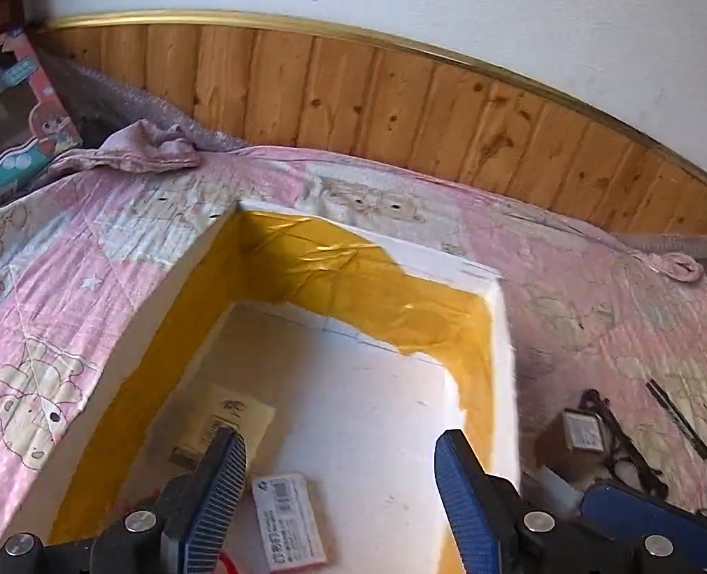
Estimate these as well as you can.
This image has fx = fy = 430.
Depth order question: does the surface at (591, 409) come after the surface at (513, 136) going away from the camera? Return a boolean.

false

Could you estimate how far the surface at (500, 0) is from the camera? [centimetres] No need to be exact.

I'd say 51 cm.

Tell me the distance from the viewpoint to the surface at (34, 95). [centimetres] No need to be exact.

Maybe 46 cm.

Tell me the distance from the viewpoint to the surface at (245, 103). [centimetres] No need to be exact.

It's about 64 cm away.

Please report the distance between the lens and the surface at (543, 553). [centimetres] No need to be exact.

6 cm, roughly.

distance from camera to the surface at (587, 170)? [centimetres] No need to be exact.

67 cm or so.

